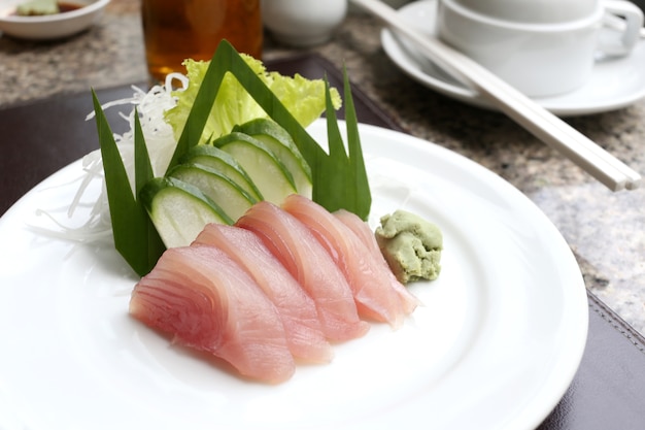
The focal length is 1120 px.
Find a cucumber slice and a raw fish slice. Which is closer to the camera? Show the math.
Cucumber slice: pixel (179, 210), depth ≈ 48.1 cm
Raw fish slice: pixel (214, 310), depth ≈ 43.7 cm
Comparison: 43.7 < 48.1
Closer to the camera: raw fish slice
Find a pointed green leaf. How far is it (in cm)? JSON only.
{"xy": [125, 200], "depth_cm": 48.4}
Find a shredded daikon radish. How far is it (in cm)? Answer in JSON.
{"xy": [126, 147], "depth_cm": 52.6}
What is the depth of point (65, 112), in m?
0.659
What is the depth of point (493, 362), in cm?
43.3
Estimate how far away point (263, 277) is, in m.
0.447
